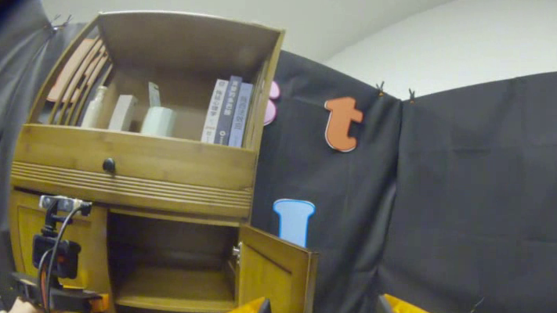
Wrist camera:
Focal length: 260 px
(1) What's the z-distance of the spot at (438, 99) from the camera? [centimetres] Return JSON.
Solution: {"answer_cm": 102.2}
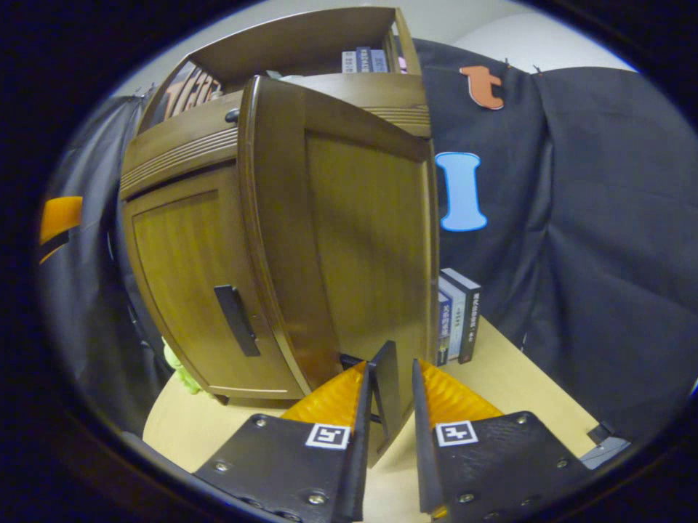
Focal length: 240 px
(2) What's the z-distance of the spot at (557, 150) from the camera? [centimetres] Return JSON.
Solution: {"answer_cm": 54.0}
